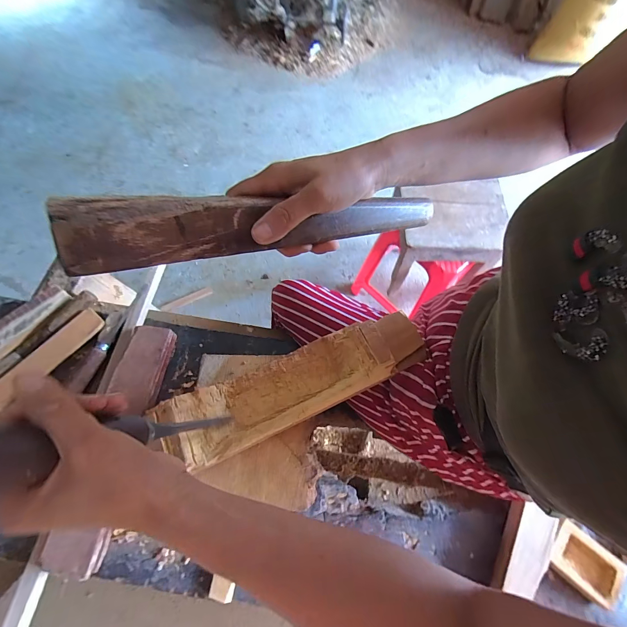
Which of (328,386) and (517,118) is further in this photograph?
(328,386)

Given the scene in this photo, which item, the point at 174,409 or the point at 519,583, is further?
the point at 519,583

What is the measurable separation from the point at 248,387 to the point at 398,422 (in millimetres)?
215

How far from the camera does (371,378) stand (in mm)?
383

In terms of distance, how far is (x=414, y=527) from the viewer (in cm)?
48.7

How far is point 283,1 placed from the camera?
6.332ft

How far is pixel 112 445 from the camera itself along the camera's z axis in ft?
0.629

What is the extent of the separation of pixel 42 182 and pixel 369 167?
6.746 ft

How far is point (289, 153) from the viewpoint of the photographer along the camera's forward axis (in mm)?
1699

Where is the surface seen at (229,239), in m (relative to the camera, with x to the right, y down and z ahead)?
(-0.065, -0.058, 0.245)

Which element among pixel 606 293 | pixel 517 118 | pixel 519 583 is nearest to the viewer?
pixel 606 293

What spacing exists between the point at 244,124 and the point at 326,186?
174.5 centimetres

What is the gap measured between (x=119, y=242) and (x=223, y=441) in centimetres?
25.8

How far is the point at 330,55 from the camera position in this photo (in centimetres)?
195.1

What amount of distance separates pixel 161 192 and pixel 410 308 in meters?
1.305

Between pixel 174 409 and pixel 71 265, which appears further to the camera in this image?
pixel 174 409

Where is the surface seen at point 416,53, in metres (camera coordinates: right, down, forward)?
(0.641, -1.613, 1.961)

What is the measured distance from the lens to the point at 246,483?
380mm

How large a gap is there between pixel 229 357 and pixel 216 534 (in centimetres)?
26.3

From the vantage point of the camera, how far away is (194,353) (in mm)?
580

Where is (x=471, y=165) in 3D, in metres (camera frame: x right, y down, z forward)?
(0.151, -0.141, 0.302)

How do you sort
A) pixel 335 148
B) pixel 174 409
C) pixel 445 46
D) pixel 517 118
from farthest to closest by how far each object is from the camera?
1. pixel 445 46
2. pixel 335 148
3. pixel 174 409
4. pixel 517 118

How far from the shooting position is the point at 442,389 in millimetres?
360
